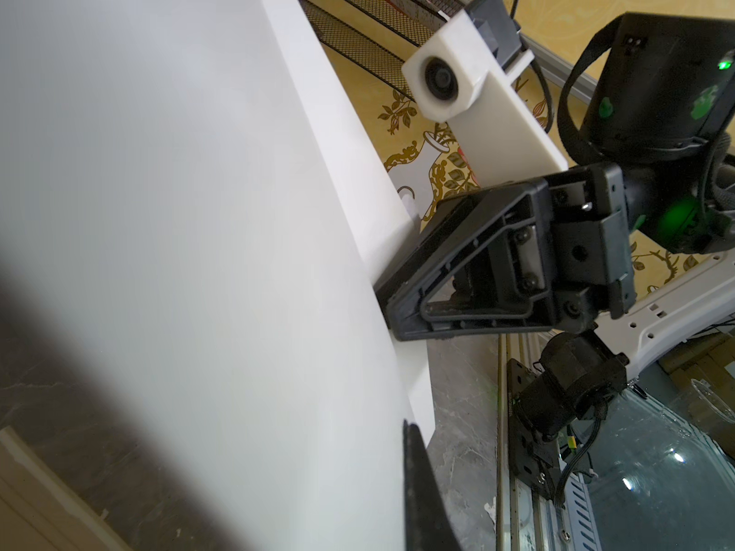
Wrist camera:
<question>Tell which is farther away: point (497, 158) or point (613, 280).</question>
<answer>Point (497, 158).</answer>
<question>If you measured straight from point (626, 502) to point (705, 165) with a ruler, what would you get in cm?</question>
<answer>47.0 cm.</answer>
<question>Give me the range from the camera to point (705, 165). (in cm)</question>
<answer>13.6 cm.</answer>
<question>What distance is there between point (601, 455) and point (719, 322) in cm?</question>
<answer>24.0 cm.</answer>
